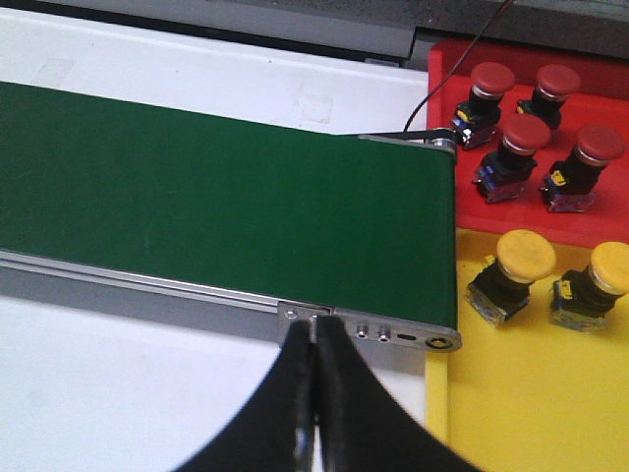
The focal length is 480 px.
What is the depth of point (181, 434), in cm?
31.4
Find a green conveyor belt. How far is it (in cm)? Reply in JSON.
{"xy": [328, 220], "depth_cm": 33.4}
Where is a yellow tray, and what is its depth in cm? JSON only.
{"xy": [532, 395], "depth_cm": 33.5}
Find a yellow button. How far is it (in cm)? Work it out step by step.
Location: (527, 258)
Opposite edges: (517, 229), (535, 279)
Apparent size = sqrt((535 - 517)**2 + (279 - 229)**2) = 53 px
Real size ~ 3.6 cm
Distance = focal length * real size / apparent size = 480 * 3.6 / 53 = 32.6 cm
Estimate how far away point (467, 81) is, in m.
0.534
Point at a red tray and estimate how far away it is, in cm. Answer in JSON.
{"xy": [601, 100], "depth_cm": 52.5}
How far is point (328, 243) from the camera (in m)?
0.323
